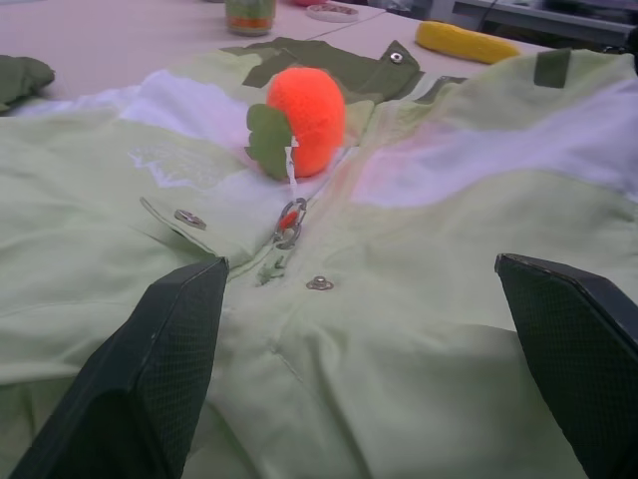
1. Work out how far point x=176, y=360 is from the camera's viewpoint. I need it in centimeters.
Approximately 7 centimeters.
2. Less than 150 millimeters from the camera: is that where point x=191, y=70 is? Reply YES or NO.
NO.
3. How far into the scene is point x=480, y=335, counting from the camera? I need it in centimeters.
Depth: 9 centimeters.
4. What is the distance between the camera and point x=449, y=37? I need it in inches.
Roughly 21 inches.
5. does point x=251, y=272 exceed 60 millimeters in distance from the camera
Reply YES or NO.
YES.
